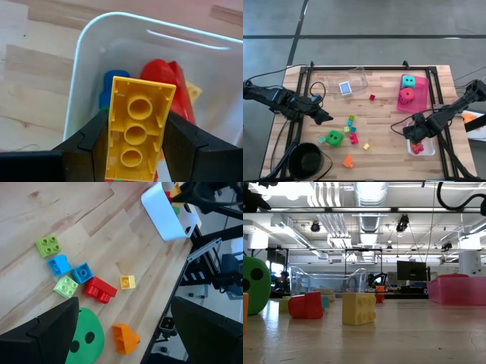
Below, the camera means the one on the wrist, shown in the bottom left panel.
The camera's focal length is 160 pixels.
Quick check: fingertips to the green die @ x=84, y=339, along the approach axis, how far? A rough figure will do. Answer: About 10 centimetres along the axis.
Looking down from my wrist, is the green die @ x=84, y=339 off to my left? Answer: Yes.
